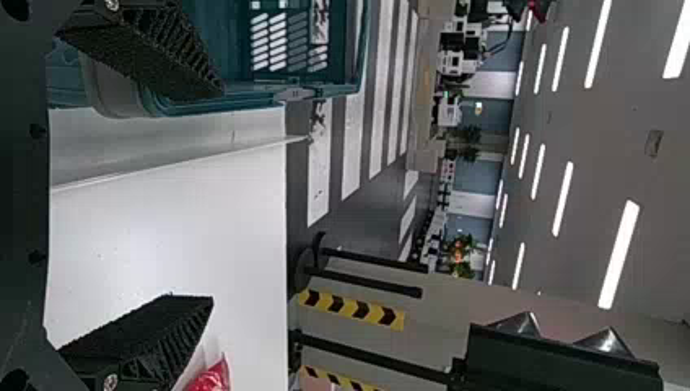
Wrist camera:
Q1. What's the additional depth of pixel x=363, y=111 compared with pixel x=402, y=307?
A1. 0.80 m

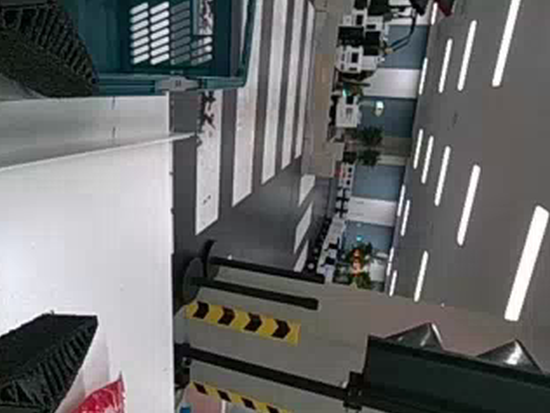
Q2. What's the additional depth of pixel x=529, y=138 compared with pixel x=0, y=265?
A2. 3.95 m

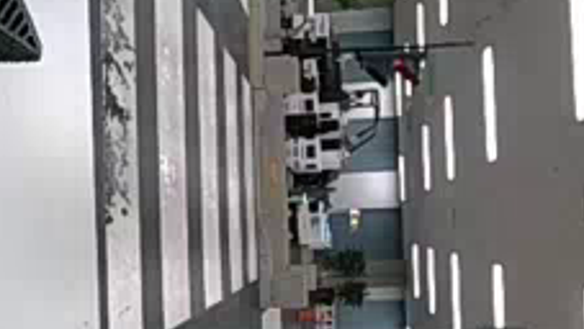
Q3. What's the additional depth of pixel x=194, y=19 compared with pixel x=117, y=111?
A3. 1.51 m

